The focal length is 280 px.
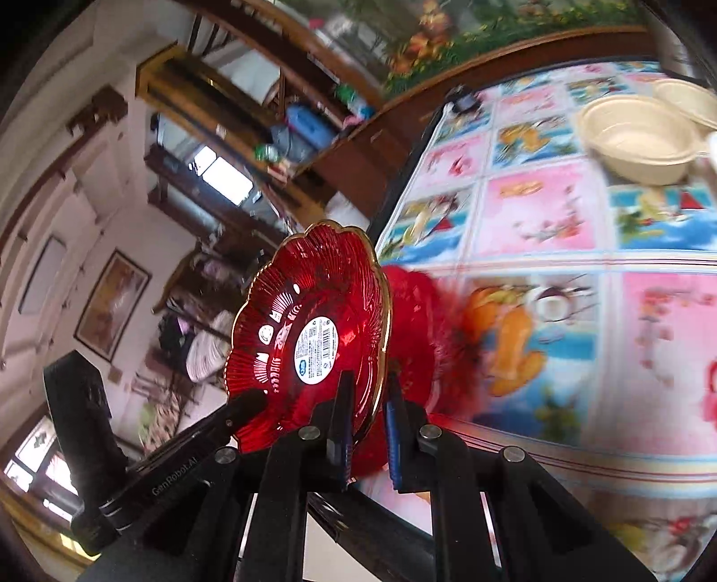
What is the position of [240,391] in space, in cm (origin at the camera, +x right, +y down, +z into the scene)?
(-9.5, 6.3, 18.7)

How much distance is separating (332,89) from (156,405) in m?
4.467

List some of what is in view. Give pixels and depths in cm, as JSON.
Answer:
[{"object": "colourful picture cloth", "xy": [559, 223], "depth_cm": 19.5}]

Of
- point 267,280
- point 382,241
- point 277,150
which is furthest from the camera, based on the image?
point 277,150

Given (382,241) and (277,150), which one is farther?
(277,150)

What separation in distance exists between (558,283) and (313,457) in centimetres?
20.3

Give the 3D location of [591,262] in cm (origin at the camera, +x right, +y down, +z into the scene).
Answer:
(17.5, -3.5, 15.9)

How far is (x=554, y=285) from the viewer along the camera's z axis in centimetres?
17.6

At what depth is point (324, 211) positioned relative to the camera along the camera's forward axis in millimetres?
2115

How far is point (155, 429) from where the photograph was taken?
119.52 inches

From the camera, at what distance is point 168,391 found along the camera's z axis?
10.639ft

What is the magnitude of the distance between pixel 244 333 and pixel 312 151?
174.1 centimetres

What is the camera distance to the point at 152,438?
9.782 ft

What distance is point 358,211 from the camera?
6.188ft

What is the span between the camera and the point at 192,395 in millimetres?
3363

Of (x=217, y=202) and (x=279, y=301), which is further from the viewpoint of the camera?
(x=217, y=202)

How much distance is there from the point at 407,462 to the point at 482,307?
6.89 inches

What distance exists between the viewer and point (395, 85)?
1075mm
